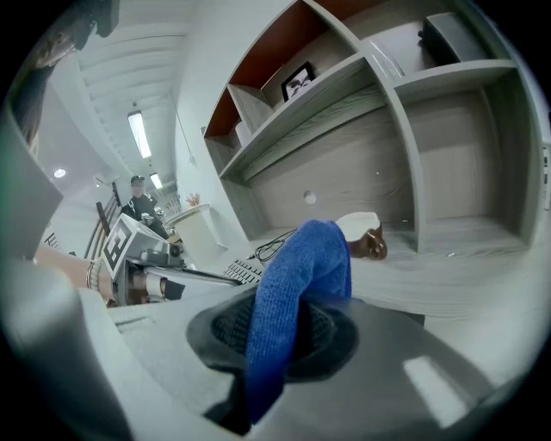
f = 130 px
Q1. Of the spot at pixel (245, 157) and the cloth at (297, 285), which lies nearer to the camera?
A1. The cloth at (297, 285)

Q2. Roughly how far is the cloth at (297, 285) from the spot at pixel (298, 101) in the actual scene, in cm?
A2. 30.1 centimeters

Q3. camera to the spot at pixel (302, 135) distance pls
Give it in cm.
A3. 33.5 centimeters

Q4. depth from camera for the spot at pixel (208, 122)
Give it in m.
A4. 0.421 meters

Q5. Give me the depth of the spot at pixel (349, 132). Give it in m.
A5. 0.262 meters

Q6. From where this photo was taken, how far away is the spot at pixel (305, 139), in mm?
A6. 338 millimeters

